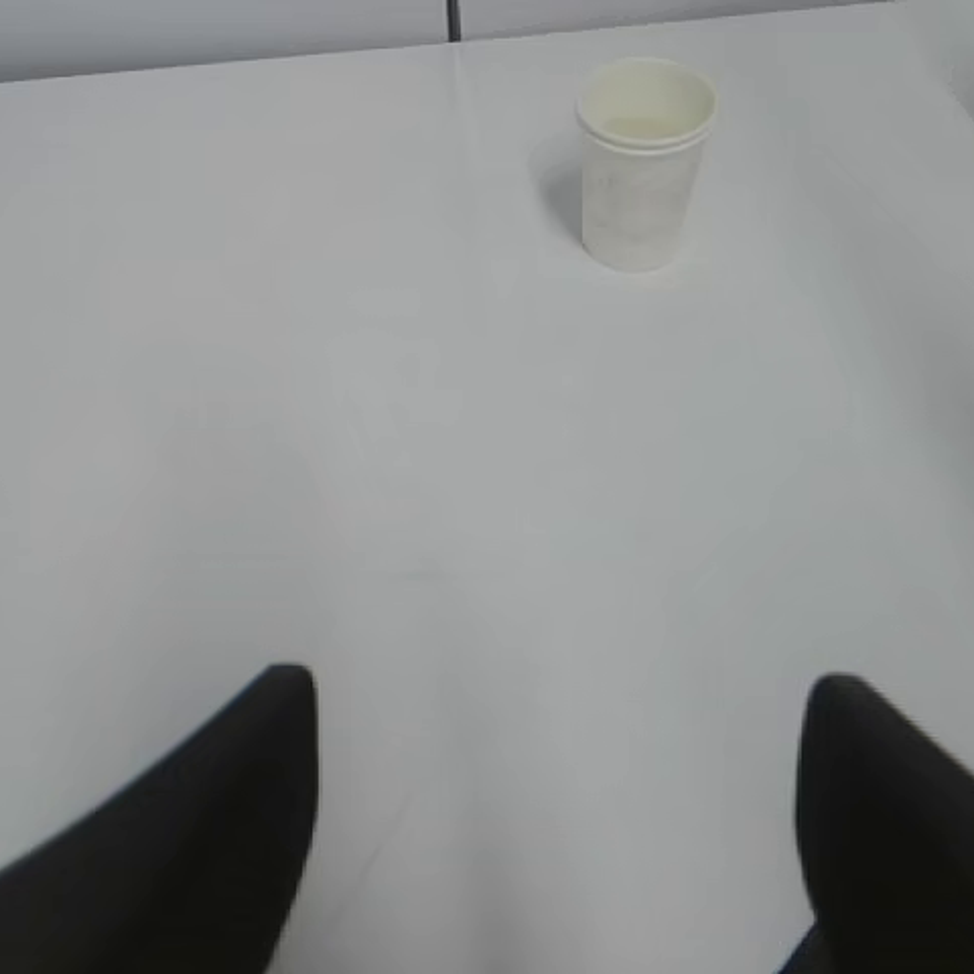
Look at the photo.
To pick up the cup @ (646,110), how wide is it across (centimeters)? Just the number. 5.7
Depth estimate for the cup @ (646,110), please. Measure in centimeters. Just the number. 52.2
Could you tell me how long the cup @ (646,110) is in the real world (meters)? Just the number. 0.105
